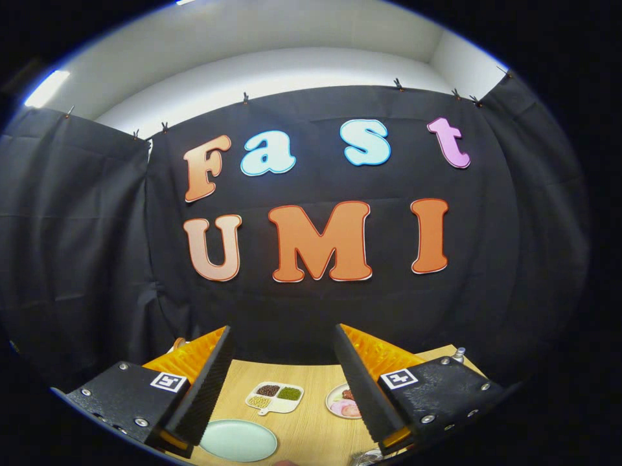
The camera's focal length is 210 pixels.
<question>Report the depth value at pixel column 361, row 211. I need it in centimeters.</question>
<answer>Estimated at 72.7cm.</answer>
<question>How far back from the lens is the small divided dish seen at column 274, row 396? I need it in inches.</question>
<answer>That's 18.1in.</answer>
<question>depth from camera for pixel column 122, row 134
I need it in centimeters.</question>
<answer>It's about 72.6cm away.</answer>
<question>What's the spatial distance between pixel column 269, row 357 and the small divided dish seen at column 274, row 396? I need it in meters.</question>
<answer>~0.342m</answer>
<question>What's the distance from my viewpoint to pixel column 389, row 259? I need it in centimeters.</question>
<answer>Maybe 71.5cm.</answer>
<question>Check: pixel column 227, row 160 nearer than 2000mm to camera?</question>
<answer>yes</answer>
